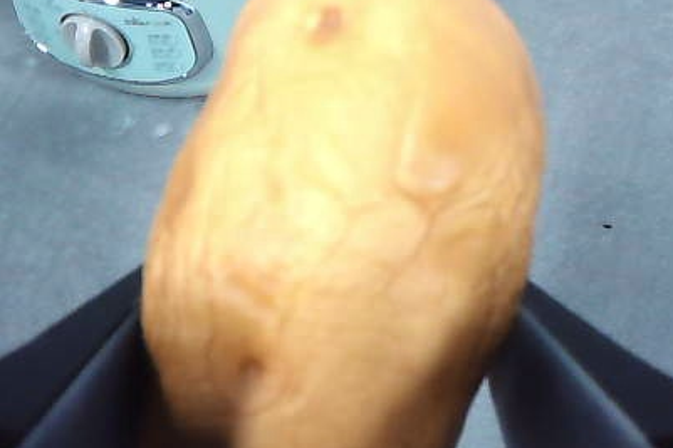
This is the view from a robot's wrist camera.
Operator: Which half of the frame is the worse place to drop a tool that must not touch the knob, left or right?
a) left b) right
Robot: a) left
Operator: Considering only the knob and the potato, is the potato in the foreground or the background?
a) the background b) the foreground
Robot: b) the foreground
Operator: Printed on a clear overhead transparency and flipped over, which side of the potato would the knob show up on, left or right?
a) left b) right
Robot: b) right
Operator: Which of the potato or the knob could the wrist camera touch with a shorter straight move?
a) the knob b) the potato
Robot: b) the potato
